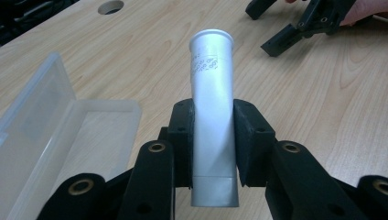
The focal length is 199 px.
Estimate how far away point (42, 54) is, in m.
0.309
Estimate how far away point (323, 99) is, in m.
0.206
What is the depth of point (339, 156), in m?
0.173
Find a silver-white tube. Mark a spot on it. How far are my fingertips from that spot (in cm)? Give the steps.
Where the fingertips would meet: pixel (210, 123), depth ≈ 11.4 cm
Silver-white tube: pixel (210, 91), depth ≈ 10.0 cm
Ahead = object depth - fingertip depth = 10.0 - 11.4 = -1.4 cm
Right of the fingertips ≈ -0.1 cm
Down from the fingertips ≈ -1.6 cm
Distance = √(ahead² + right² + down²) = √((-1.4)² + (-0.1)² + (-1.6)²) = 2.1 cm
